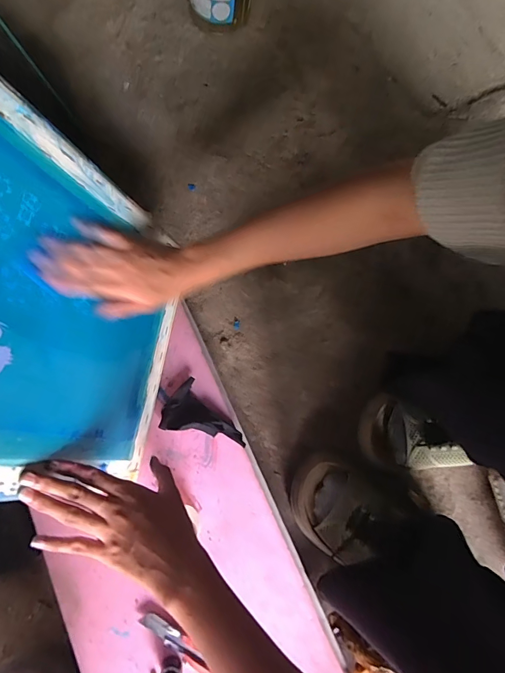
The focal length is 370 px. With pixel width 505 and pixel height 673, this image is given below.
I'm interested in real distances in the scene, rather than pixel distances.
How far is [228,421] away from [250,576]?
17.6cm

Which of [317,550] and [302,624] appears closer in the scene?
[302,624]

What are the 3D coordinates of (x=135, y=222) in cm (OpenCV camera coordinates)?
(-13.6, -13.1, 40.2)

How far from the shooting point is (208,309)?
0.55 meters

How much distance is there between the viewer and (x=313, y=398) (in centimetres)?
54.9

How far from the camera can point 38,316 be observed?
0.993 ft

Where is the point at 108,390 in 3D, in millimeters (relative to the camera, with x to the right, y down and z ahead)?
(-157, 57, 386)

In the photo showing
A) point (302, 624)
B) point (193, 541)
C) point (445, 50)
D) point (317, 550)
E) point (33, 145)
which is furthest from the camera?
point (445, 50)

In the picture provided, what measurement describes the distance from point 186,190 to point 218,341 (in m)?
0.25

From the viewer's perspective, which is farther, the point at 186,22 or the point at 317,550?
the point at 186,22

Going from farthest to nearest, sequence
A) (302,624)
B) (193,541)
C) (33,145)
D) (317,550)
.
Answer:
1. (317,550)
2. (302,624)
3. (193,541)
4. (33,145)

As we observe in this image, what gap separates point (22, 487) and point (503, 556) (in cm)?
59.1

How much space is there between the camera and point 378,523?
0.47m

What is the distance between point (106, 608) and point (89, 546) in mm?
175

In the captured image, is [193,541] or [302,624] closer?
[193,541]

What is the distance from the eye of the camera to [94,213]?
346 mm

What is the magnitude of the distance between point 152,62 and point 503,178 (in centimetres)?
63.5

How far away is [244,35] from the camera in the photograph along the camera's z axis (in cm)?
63.2

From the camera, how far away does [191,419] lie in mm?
459

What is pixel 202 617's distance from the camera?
28.3 centimetres

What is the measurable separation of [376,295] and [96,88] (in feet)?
1.88

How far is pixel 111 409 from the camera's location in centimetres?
39.2

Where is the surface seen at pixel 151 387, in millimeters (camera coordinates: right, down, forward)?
(-129, 62, 450)
